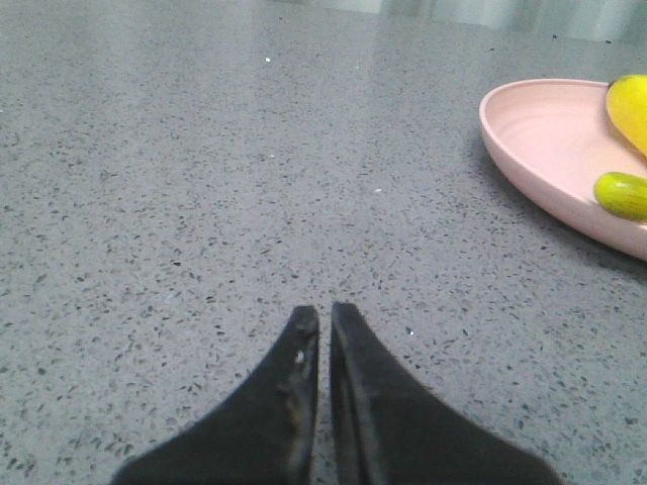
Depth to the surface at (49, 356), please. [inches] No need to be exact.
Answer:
Around 6 in.
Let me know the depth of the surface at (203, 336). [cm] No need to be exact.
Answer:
Around 17 cm.
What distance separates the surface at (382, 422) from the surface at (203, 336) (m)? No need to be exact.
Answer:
Around 0.11 m.
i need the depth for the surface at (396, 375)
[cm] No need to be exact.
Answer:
Around 8 cm.
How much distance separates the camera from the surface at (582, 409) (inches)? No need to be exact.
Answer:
Around 6 in.
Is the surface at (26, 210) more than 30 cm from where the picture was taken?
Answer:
No.
